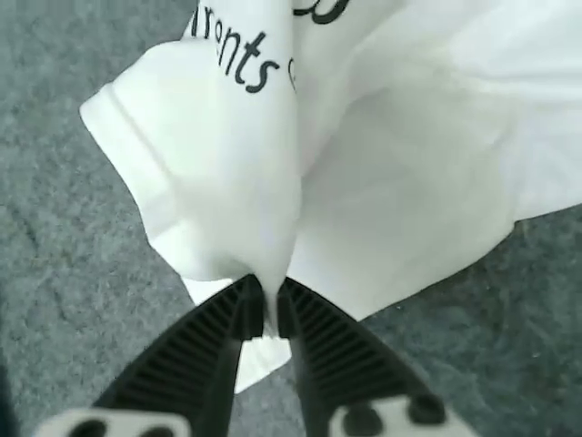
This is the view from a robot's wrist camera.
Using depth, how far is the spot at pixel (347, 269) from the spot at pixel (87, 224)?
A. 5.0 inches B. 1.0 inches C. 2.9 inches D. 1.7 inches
A

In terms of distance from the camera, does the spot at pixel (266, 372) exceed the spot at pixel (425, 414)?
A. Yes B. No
A

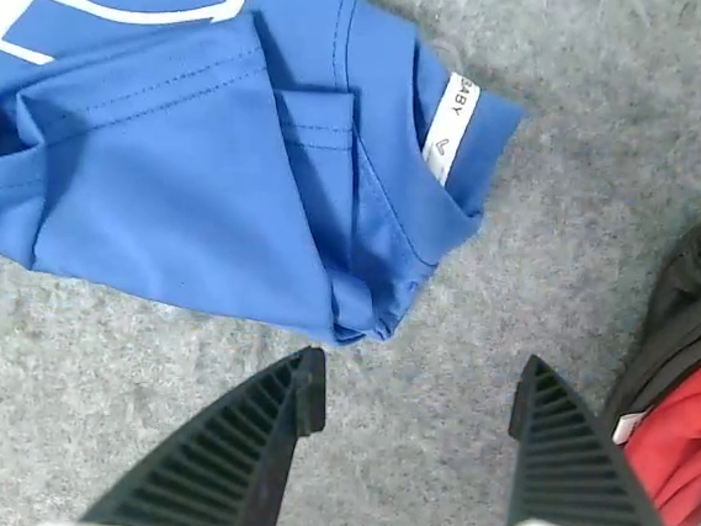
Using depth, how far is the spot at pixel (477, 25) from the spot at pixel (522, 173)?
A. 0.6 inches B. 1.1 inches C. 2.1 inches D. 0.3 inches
C

